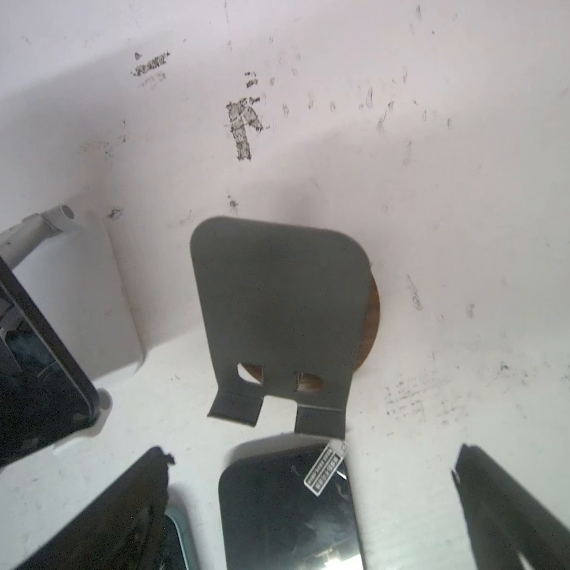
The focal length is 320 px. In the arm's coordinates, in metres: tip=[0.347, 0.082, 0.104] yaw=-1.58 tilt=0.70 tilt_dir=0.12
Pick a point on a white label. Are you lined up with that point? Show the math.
White label: pixel (328, 461)
Spot straight below the gripper: (326, 422)
Gap right in the image: about -0.001 m
Gap up in the image: about -0.021 m
Image right, in the arm's axes = (cos(yaw), sin(yaw)) = (cos(-1.58), sin(-1.58)) = (-0.009, -1.000)
Image up, in the arm's axes = (-sin(yaw), cos(yaw)) = (1.000, -0.009)
Move = gap right * image right + gap up * image up = -0.001 * (-0.009, -1.000) + (-0.021) * (1.000, -0.009) = (-0.021, 0.001) m
Goal = tip + move = (0.347, 0.082) + (-0.021, 0.001) = (0.326, 0.083) m
Length of the move = sqrt((-0.021)^2 + 0.001^2) = 0.021 m
Lined up (within 0.02 m)? 0.021 >= 0.02, so no
